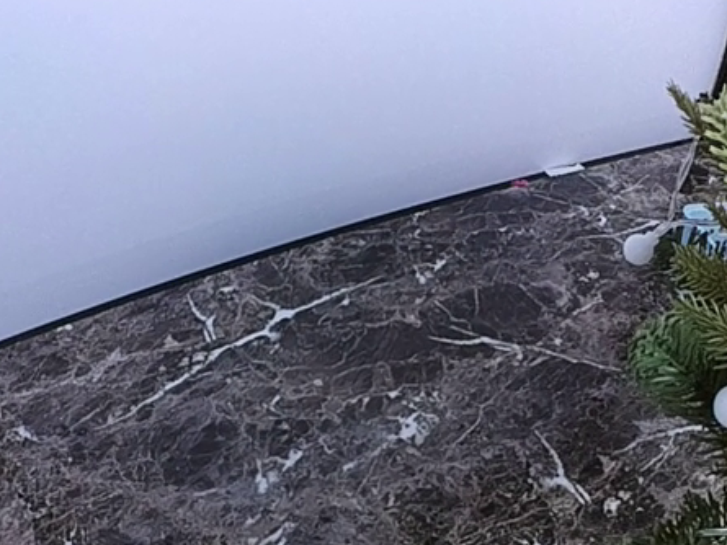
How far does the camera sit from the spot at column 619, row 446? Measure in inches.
Roughly 15.1 inches.
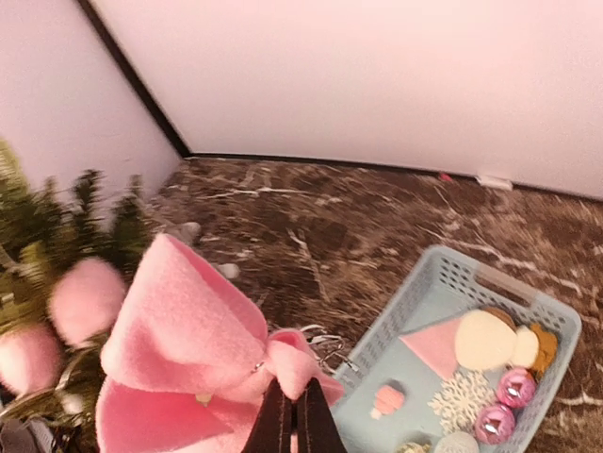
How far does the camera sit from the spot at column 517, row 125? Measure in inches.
Roughly 15.9 inches.
